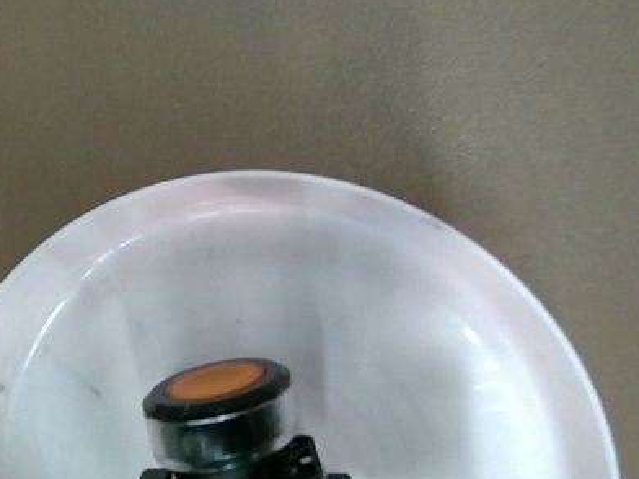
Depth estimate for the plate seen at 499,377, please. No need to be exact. 0.16 m
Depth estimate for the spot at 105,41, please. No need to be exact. 0.17 m
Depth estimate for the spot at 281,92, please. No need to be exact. 0.17 m
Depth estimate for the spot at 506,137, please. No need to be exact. 0.17 m
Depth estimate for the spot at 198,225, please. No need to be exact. 0.17 m
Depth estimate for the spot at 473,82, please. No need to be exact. 0.17 m
